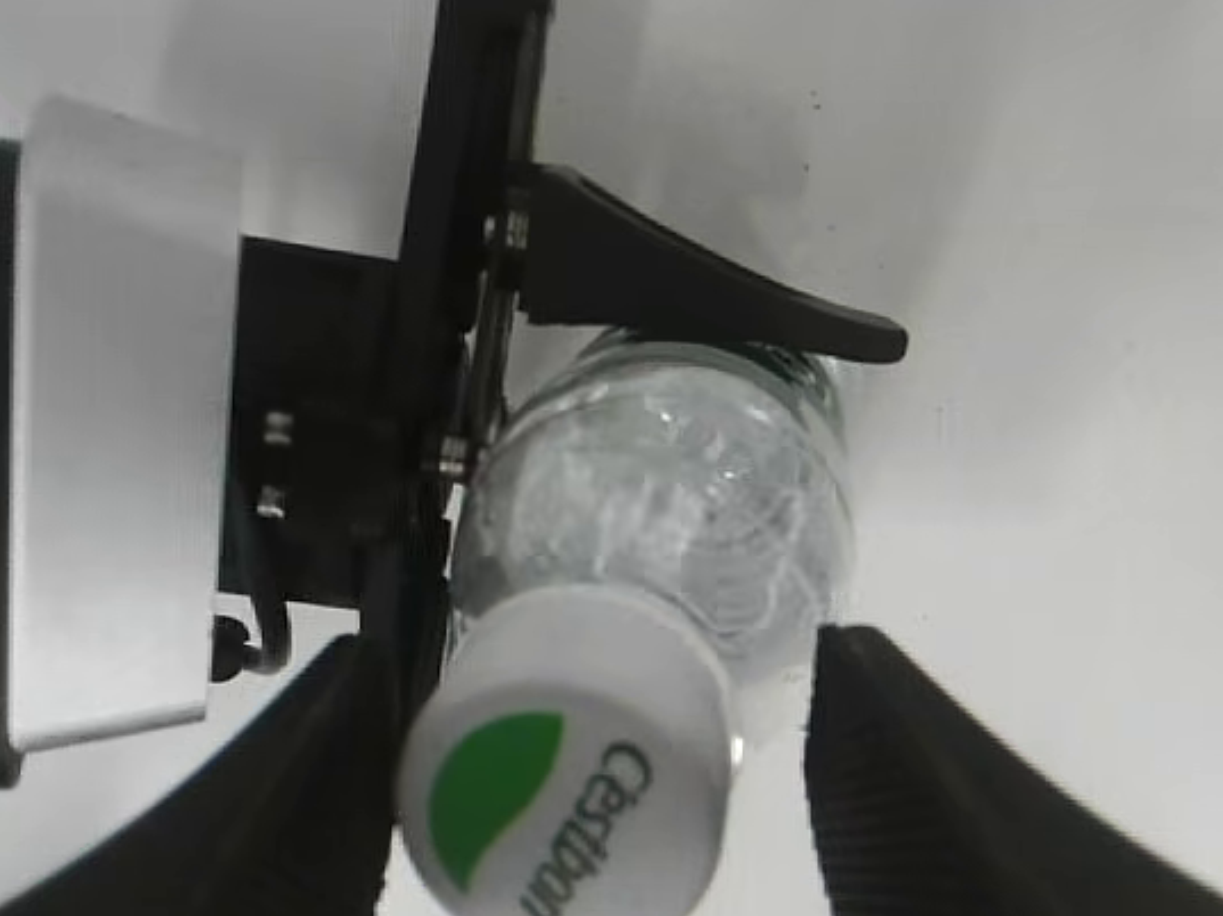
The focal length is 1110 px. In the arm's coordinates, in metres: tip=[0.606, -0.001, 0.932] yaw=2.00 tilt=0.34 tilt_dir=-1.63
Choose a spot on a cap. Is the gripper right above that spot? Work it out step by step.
Cap: at (565, 805)
Going straight down, the gripper lands at: (603, 714)
Error right in the picture ≈ 0.006 m, after correcting for the viewing angle (in raw pixels, the point is left of the landing spot)
Error up in the picture ≈ 0.008 m, after correcting for the viewing angle (in raw pixels, the point is below the landing spot)
Picture right, in the arm's axes = (cos(yaw), sin(yaw)) = (cos(2.00), sin(2.00)) = (-0.416, 0.909)
Picture up, in the arm's axes = (-sin(yaw), cos(yaw)) = (-0.909, -0.416)
Move = error right × picture right + error up × picture up = 0.006 × (-0.416, 0.909) + 0.008 × (-0.909, -0.416) = (-0.010, 0.002) m
Target = tip + move = (0.606, -0.001) + (-0.010, 0.002) = (0.596, 0.001) m
Distance to move = √((-0.010)² + 0.002²) = 0.010 m
Lined up (within 0.02 m)? 0.010 < 0.02, so yes
